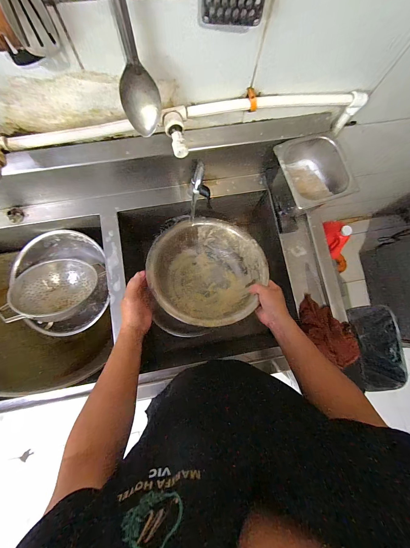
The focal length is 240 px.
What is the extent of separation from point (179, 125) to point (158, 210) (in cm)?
28.7

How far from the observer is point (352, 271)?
155.3 centimetres

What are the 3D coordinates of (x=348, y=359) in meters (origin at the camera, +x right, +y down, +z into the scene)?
(0.370, 0.221, 0.609)

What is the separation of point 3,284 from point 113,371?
2.125 ft

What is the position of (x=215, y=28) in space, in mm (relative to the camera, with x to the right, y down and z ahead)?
(16, -386, 372)

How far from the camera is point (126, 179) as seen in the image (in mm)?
679

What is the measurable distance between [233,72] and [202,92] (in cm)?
6.9

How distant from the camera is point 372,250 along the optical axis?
1439mm

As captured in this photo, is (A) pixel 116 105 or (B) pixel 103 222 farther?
(B) pixel 103 222

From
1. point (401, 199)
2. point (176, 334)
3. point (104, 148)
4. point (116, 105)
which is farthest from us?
point (401, 199)

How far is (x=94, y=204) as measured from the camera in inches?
27.21

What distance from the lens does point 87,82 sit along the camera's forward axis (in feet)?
1.361

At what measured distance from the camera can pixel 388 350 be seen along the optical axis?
1.050m

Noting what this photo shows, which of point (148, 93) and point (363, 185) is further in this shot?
point (363, 185)

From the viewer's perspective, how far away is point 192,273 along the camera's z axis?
709 mm

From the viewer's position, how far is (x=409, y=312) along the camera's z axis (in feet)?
4.261

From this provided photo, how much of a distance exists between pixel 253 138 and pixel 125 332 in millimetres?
546

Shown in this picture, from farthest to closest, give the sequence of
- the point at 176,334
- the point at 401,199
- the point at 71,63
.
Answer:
the point at 401,199 > the point at 176,334 > the point at 71,63

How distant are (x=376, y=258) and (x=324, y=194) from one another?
3.541 feet

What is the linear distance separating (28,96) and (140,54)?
0.729 ft

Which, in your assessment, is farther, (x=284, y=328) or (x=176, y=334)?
(x=176, y=334)

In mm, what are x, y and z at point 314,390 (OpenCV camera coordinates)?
(218, 231, 469)

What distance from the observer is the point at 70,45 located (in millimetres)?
360
